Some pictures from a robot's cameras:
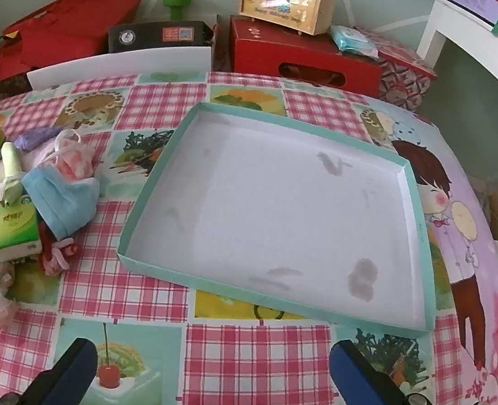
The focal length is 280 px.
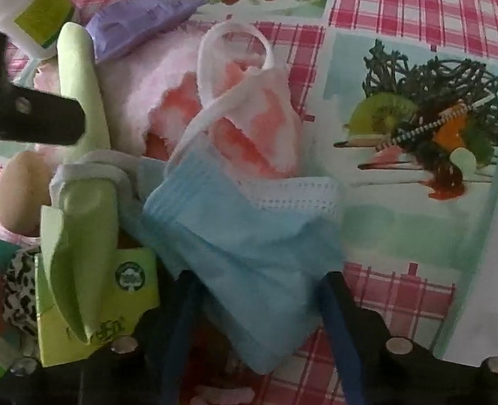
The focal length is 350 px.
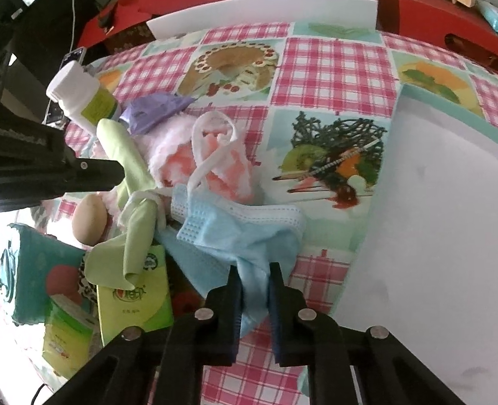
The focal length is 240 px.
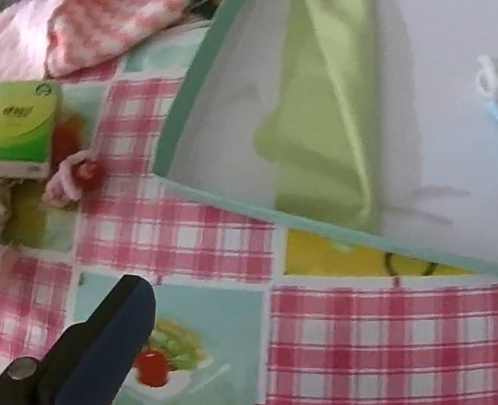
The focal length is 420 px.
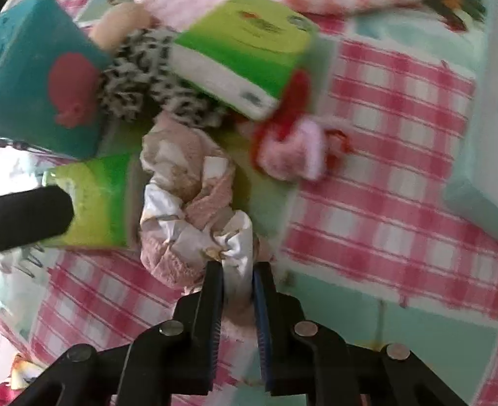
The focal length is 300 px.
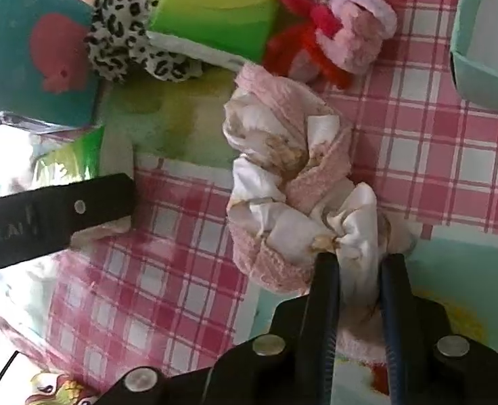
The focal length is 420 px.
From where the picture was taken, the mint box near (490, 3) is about 120 mm away.
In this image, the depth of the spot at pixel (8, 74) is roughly 171 mm.
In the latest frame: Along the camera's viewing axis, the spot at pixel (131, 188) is 178 mm out.
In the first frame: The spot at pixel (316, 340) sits 210 mm from the camera.
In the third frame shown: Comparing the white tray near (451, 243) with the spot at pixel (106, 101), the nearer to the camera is the white tray near (451, 243).
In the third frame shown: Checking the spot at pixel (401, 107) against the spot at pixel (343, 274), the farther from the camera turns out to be the spot at pixel (401, 107).
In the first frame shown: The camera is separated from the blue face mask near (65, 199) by 219 mm.
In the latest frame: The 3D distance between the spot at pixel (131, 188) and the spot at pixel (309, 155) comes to 88 mm.
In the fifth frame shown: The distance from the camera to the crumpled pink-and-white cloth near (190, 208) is 123 mm.
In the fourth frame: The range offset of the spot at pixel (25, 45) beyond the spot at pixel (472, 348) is 123 mm.
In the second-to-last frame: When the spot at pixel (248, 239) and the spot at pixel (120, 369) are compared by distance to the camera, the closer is the spot at pixel (120, 369).
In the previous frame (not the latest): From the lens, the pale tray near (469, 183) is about 89 mm away.
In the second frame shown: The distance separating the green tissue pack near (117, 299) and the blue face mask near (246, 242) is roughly 49 mm.
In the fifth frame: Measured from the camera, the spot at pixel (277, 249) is 133 mm away.
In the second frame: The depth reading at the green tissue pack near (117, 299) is 110 mm.
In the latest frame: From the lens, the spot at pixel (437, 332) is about 80 mm away.
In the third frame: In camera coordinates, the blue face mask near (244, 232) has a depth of 118 mm.
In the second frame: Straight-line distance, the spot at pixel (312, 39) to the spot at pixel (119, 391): 183 mm.
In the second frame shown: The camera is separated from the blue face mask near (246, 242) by 115 mm.
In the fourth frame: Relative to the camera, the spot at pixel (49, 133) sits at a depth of 232 mm.
